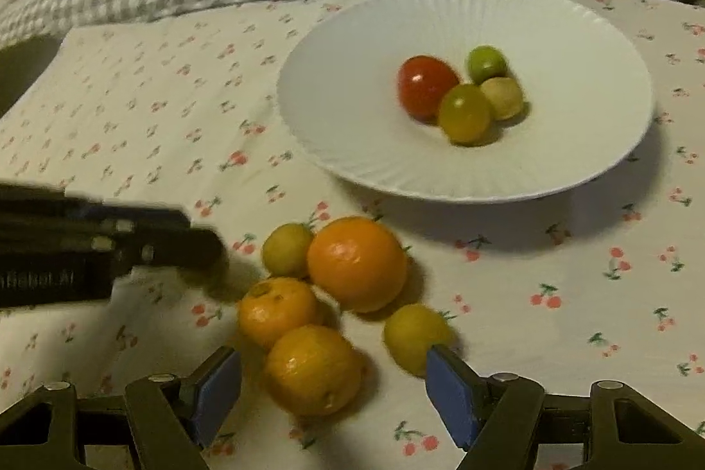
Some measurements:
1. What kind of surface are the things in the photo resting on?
They are on a pale cloth printed with small red cherries.
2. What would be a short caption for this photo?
Robot gripper reaching for small fruits
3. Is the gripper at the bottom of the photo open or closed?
The gripper is open, with its two jaws apart.
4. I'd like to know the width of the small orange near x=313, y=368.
4 centimetres
